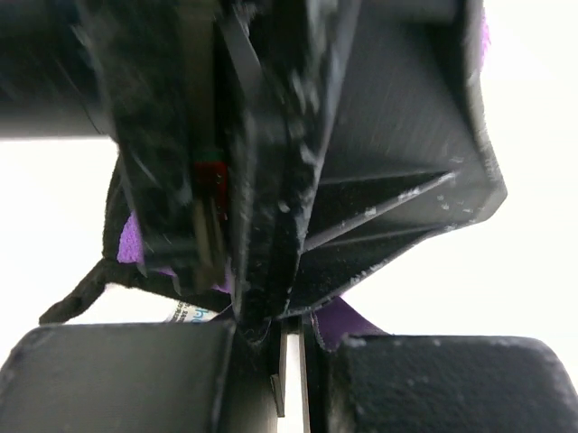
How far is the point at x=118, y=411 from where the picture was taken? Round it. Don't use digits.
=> One inch.
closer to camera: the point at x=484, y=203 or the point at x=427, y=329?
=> The point at x=484, y=203.
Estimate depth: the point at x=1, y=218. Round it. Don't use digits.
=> Seven inches.
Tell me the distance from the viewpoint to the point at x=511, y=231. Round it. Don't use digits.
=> Six inches.
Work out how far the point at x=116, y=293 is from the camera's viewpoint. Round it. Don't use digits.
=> Seven inches.
